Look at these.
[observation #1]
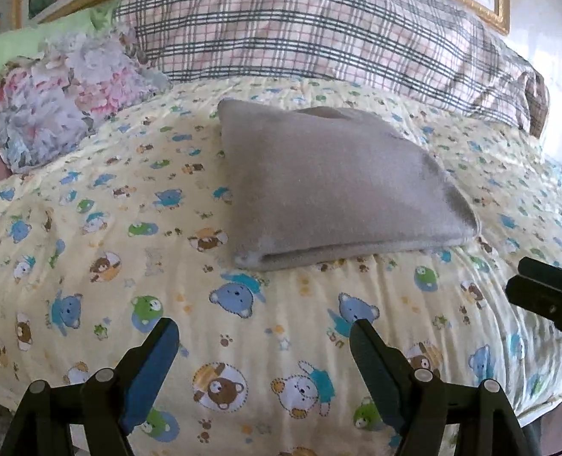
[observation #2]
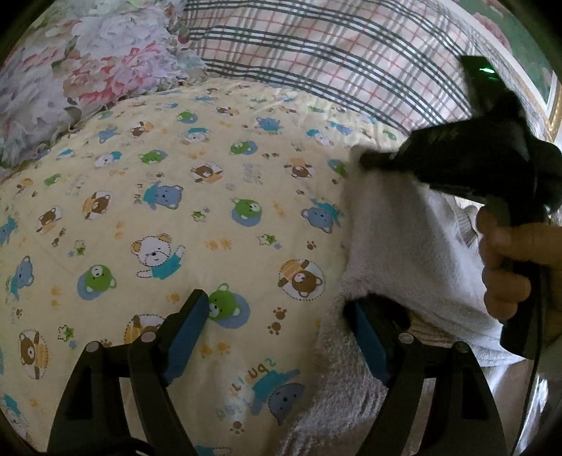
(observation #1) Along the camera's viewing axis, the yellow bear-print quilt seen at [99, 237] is 18.8 centimetres out.
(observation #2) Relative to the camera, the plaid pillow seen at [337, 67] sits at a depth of 28.4 centimetres.
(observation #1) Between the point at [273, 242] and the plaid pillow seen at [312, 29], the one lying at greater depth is the plaid pillow seen at [312, 29].
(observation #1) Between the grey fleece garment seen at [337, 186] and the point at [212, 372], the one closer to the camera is the point at [212, 372].
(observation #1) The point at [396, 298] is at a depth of 16.9 centimetres.
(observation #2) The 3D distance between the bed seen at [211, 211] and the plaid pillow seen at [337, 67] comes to 34.3 centimetres.
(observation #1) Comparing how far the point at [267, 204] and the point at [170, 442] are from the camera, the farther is the point at [267, 204].
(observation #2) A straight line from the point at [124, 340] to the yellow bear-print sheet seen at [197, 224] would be 8.9 centimetres long.
